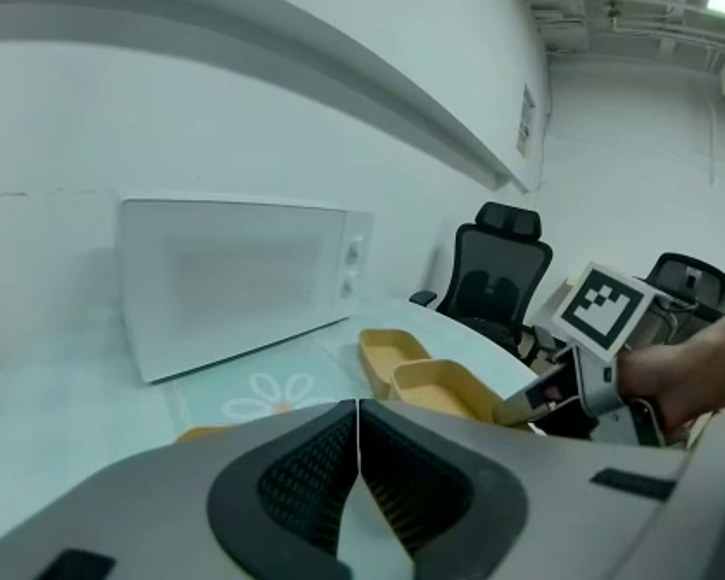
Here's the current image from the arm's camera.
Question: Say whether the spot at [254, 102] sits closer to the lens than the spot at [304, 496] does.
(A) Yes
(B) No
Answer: (B)

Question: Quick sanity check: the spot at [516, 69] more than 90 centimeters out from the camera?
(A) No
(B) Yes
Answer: (B)

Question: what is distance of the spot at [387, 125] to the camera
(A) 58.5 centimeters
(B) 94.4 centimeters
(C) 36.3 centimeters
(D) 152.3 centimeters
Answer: (B)

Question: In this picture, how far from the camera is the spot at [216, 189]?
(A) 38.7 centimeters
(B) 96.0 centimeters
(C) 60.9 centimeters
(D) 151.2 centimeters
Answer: (C)

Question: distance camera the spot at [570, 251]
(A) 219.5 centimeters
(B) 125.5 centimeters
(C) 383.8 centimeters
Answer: (A)

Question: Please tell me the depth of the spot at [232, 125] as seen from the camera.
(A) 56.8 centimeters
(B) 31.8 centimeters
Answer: (A)

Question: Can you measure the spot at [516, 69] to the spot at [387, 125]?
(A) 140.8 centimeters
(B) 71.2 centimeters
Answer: (A)

